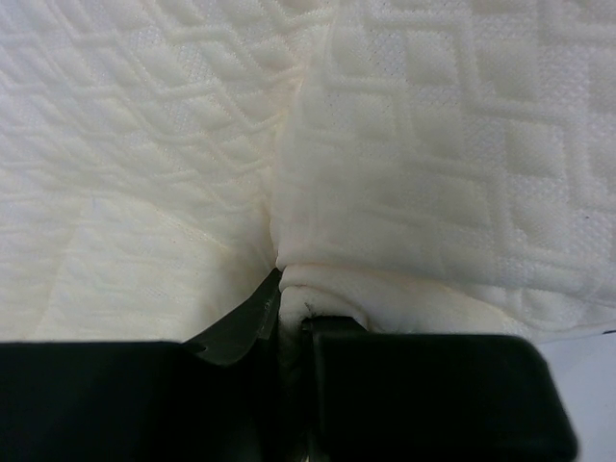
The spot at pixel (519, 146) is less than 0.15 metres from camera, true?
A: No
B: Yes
B: Yes
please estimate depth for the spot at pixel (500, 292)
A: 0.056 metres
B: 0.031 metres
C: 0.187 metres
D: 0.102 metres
D: 0.102 metres
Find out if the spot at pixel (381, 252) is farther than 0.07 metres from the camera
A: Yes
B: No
A: Yes
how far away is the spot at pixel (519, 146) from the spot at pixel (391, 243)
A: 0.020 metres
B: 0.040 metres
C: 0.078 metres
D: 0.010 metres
B: 0.040 metres
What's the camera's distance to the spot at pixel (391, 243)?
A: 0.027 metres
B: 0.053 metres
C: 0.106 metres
C: 0.106 metres
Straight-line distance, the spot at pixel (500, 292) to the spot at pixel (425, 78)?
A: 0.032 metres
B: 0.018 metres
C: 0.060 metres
C: 0.060 metres
